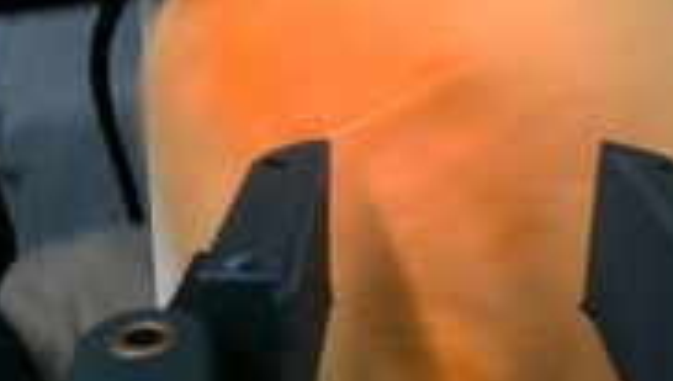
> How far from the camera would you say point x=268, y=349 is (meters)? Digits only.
0.072
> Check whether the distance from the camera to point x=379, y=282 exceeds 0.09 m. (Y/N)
Y
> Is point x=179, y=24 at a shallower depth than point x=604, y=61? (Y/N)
N
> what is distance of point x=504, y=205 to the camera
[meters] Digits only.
0.113
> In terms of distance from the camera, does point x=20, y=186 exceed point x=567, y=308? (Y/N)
Y
